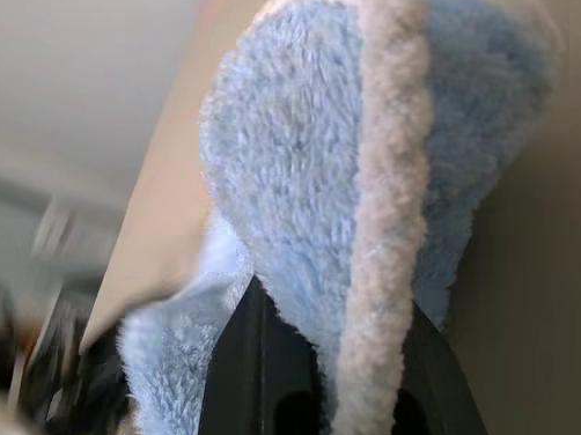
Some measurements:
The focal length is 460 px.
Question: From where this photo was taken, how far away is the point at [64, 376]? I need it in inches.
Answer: Estimated at 9 inches.

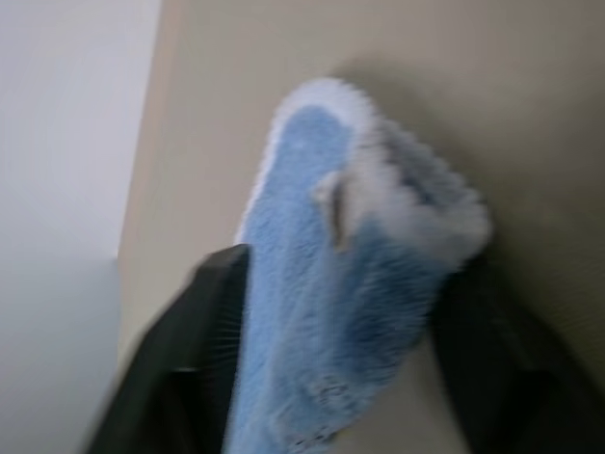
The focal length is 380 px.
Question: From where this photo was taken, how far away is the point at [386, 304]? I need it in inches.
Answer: Estimated at 3 inches.

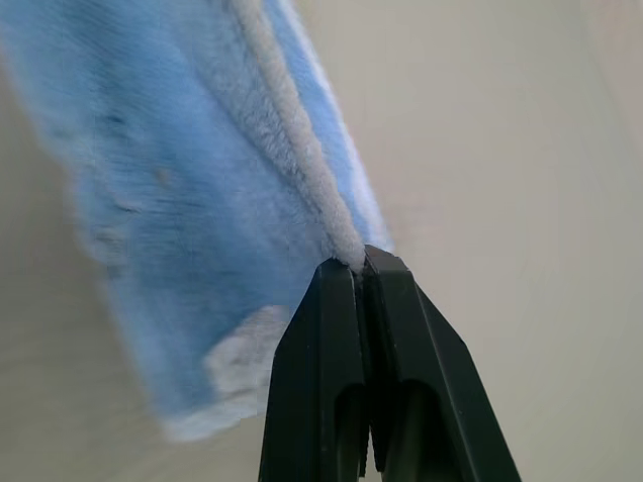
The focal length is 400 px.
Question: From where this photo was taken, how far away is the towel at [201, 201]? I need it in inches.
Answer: Estimated at 5 inches.

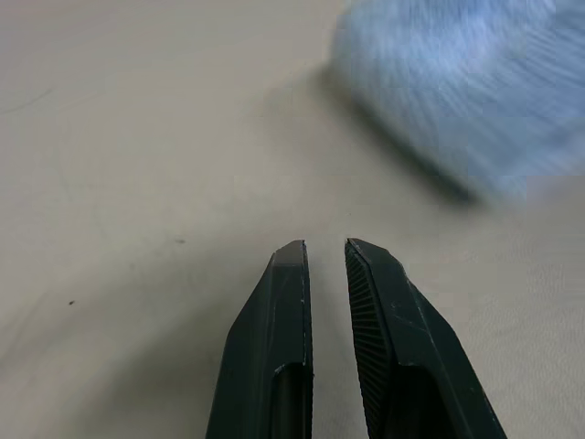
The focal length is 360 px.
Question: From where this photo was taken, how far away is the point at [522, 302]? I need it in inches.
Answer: Estimated at 4 inches.

